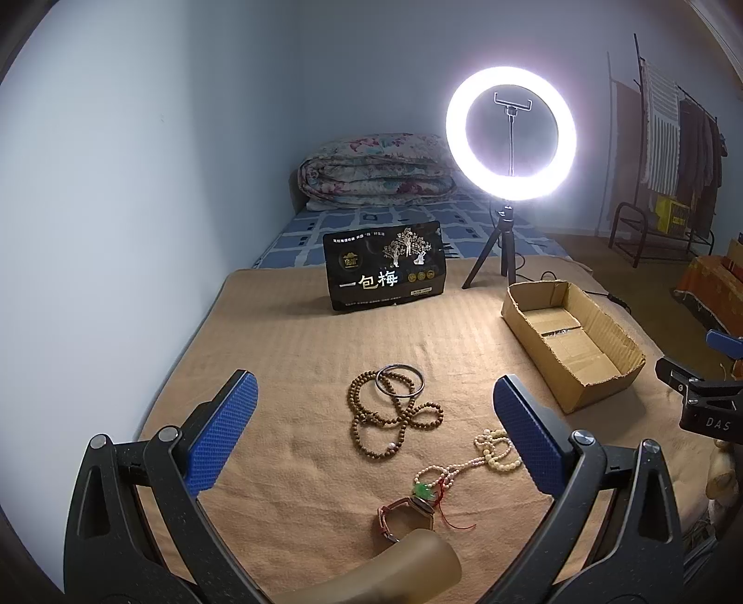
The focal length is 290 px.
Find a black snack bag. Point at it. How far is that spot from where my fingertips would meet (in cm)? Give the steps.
Where the fingertips would meet: at (371, 368), depth ≈ 13.1 cm
Black snack bag: at (386, 267), depth ≈ 55.0 cm
Forward = object depth - fingertip depth = 55.0 - 13.1 = 41.9 cm
Right of the fingertips ≈ 2.7 cm
Down from the fingertips ≈ -8.4 cm
Distance = sqrt(forward^2 + right^2 + down^2) = sqrt(41.9^2 + 2.7^2 + (-8.4)^2) = 42.8 cm
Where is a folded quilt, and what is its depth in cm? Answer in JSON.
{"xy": [376, 172], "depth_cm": 118.3}
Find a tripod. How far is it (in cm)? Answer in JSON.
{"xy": [507, 224], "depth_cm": 52.4}
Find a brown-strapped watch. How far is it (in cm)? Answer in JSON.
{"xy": [404, 516], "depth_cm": 23.7}
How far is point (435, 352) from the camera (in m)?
0.452
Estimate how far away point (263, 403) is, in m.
0.377
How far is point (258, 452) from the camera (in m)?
0.307
